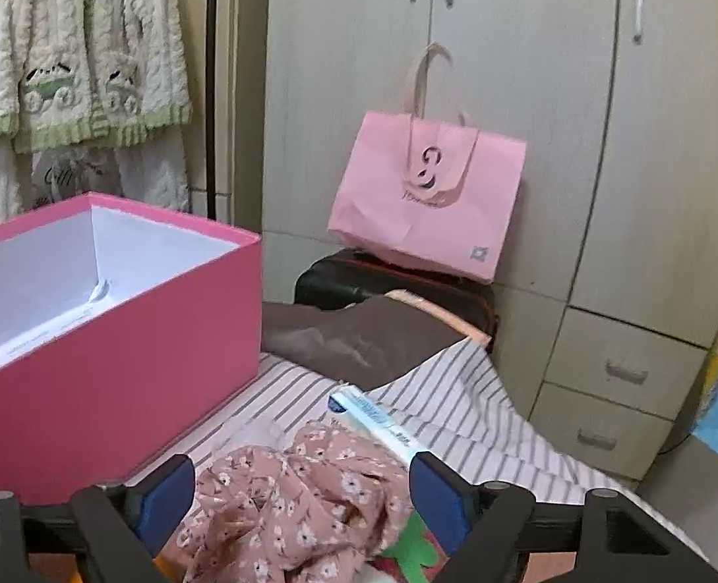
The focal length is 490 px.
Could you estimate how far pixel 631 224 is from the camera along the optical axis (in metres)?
0.86

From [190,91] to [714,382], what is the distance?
1.29 metres

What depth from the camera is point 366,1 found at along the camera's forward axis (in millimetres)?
875

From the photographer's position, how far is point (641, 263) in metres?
0.87

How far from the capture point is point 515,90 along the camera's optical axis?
0.85 m

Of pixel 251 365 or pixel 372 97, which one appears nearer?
pixel 251 365

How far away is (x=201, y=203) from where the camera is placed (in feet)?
4.43

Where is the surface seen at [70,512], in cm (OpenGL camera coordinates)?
(-5.5, -4.2, -7.6)

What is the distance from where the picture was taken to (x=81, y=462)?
21.9cm

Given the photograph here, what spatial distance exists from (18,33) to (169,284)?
960mm

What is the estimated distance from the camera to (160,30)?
39.89 inches

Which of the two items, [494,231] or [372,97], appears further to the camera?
[372,97]

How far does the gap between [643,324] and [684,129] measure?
40.9 centimetres

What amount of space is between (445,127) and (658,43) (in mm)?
468

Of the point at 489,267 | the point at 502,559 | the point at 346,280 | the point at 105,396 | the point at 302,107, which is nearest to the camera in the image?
the point at 502,559

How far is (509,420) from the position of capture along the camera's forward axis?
43.0cm

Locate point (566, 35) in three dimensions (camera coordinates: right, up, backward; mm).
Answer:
(395, 485, -773)
